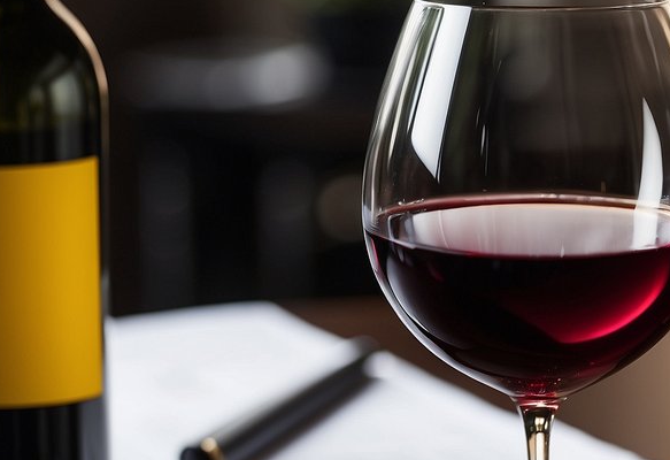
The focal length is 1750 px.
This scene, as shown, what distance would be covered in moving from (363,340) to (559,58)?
506 mm

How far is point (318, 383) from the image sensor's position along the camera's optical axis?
110cm

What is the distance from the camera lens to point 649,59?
29.2 inches

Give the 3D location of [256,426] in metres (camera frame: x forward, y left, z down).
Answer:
(1.00, 0.04, 0.11)

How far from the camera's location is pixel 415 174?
2.45ft

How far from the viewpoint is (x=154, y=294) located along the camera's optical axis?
11.4ft

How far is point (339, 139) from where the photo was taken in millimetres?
2830

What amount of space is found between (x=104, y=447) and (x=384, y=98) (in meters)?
0.22

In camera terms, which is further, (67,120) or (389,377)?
(389,377)

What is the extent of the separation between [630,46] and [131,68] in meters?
2.89

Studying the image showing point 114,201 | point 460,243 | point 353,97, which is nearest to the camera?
point 460,243

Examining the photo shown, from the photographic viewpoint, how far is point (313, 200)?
296 centimetres

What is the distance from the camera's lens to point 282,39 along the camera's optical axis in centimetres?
436

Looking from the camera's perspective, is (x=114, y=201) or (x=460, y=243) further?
(x=114, y=201)

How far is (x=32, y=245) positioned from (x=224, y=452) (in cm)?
21

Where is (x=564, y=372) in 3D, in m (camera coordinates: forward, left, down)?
(0.76, -0.10, 0.06)

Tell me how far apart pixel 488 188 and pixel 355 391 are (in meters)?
0.43

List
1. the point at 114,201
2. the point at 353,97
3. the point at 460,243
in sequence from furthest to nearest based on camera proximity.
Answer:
1. the point at 114,201
2. the point at 353,97
3. the point at 460,243

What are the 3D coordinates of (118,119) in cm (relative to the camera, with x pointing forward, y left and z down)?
(355, 43, -22)

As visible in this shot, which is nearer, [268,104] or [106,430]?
[106,430]

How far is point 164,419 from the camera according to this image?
3.56ft

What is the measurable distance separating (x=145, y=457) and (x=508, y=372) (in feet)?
0.97

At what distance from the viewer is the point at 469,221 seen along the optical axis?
0.74 metres
